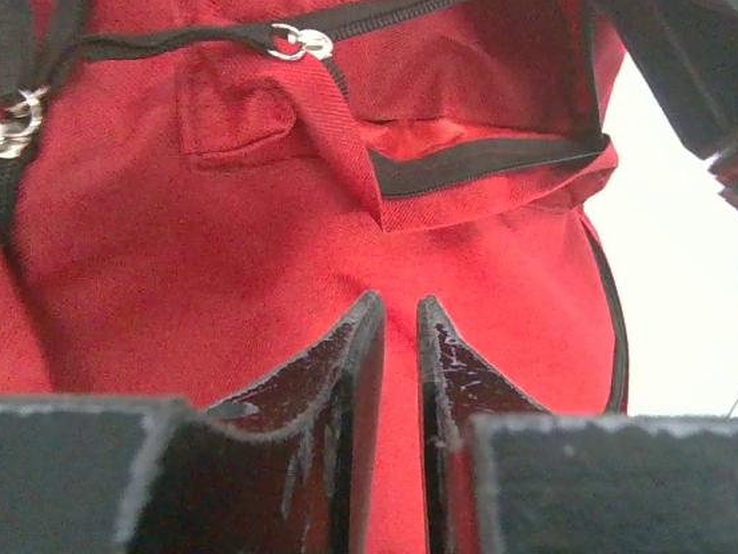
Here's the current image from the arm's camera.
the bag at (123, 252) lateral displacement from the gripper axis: left by 0.08 meters
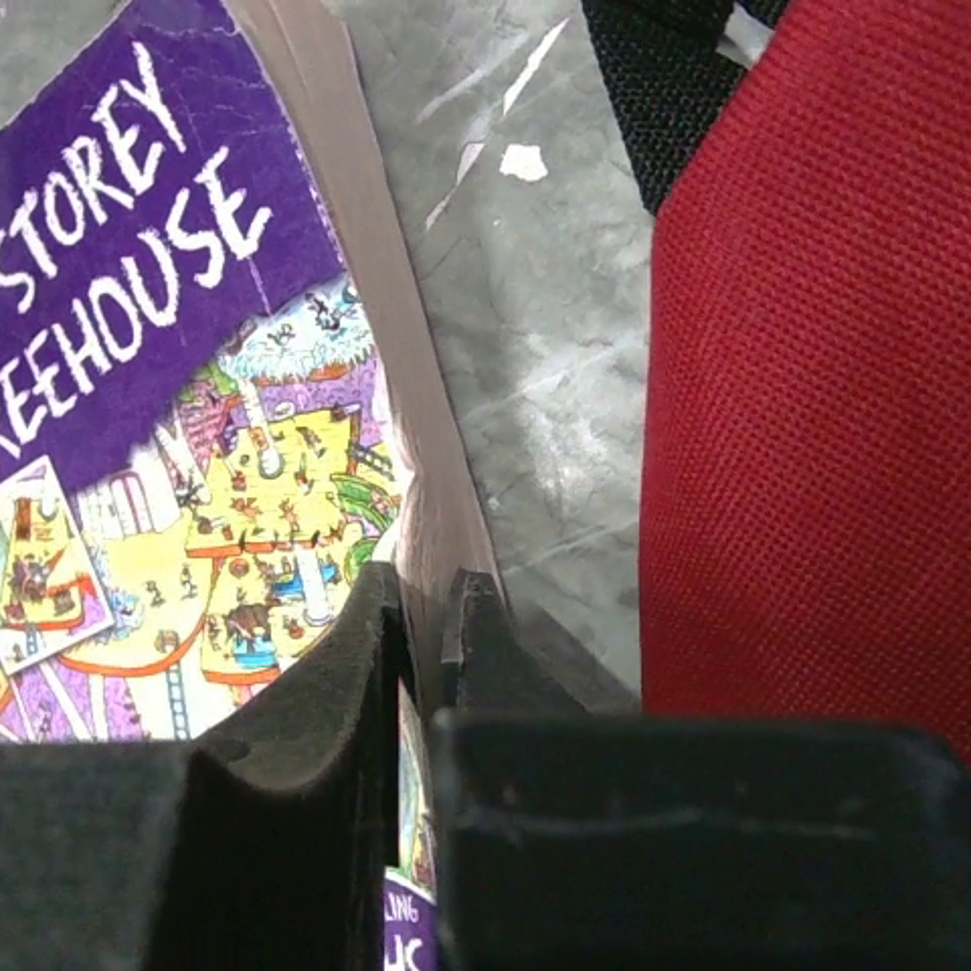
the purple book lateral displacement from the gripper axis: left by 0.06 meters
